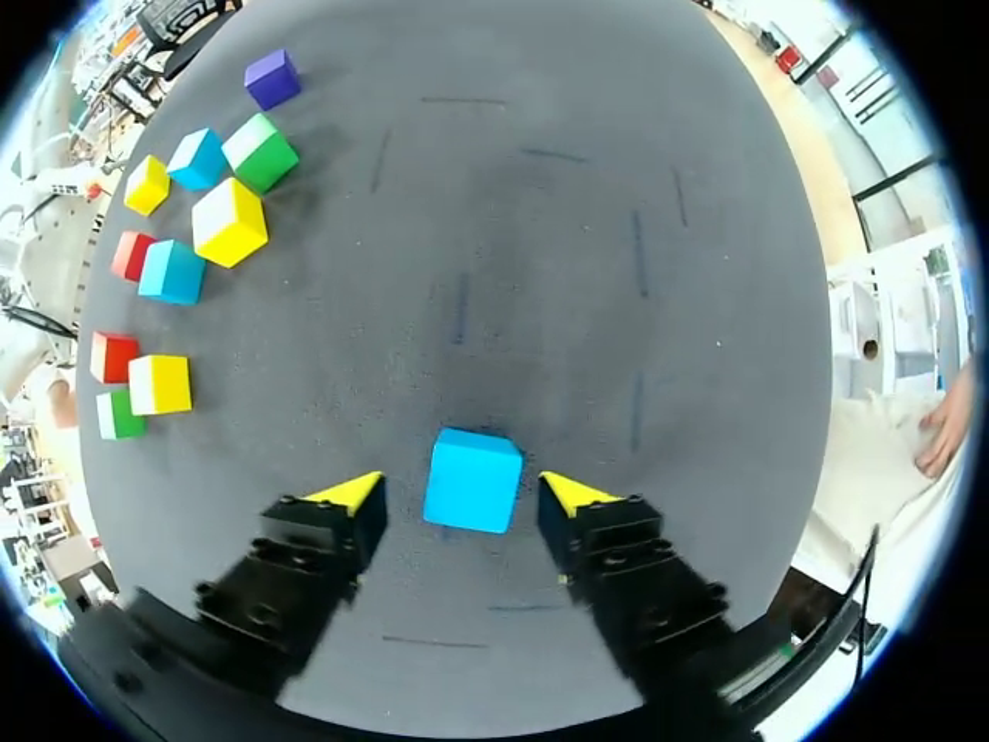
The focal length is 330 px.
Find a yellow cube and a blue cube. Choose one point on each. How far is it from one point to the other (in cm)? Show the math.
Yellow cube: at (227, 215), depth ≈ 10.5 cm
Blue cube: at (475, 470), depth ≈ 10.0 cm
Difference across the image ≈ 14.9 cm
Depth difference = 10.5 - 10.0 = 0.5 cm
Total distance = √(difference across the image² + depth difference²) = √(14.9² + 0.5²) = 14.9 cm
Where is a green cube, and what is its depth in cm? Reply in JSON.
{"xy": [258, 153], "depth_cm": 11.1}
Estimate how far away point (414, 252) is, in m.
0.14
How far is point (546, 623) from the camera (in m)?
0.13
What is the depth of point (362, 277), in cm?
13.4
